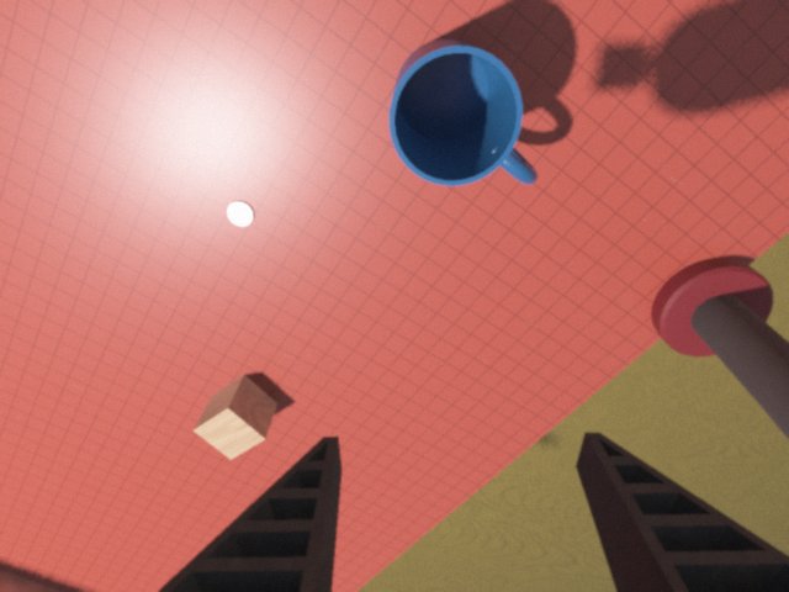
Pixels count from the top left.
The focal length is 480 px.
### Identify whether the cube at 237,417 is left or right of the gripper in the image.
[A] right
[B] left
B

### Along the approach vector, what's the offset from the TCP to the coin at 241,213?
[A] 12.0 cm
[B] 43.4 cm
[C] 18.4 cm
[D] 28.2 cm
D

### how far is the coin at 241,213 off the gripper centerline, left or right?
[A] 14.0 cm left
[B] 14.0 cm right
A

